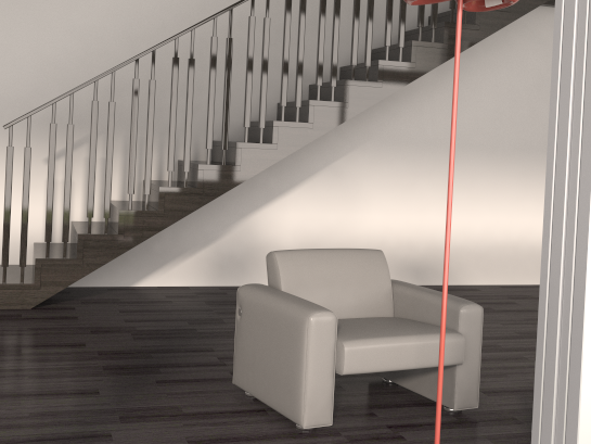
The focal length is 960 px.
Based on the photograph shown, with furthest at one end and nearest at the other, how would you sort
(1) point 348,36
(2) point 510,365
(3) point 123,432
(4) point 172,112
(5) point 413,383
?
(1) point 348,36 > (4) point 172,112 > (2) point 510,365 > (5) point 413,383 > (3) point 123,432

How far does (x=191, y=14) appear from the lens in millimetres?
8076

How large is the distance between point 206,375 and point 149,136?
2.42 metres

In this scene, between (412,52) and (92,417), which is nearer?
(92,417)

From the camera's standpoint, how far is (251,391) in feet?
15.5

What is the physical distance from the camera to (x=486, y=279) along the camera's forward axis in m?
9.03

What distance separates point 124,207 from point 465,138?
330 cm

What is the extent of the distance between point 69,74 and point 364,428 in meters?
4.61

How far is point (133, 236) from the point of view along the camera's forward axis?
7.14 m

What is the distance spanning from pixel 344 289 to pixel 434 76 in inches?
167

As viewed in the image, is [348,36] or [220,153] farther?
[348,36]

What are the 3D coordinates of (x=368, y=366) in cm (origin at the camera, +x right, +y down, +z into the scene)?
(32, 63, 424)

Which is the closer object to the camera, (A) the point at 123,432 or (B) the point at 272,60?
(A) the point at 123,432

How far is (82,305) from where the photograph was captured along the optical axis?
7.21 metres

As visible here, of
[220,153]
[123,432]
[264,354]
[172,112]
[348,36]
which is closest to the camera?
[123,432]

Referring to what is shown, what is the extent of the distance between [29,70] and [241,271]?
7.81ft

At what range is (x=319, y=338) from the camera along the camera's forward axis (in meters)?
4.20

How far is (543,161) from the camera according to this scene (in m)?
9.08

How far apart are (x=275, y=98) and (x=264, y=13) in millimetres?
731

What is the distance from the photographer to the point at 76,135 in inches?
312

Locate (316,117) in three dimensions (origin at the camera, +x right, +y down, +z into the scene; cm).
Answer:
(16, -80, 742)

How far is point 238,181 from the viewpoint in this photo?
731cm

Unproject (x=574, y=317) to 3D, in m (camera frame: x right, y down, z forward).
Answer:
(0.48, 0.17, 1.65)
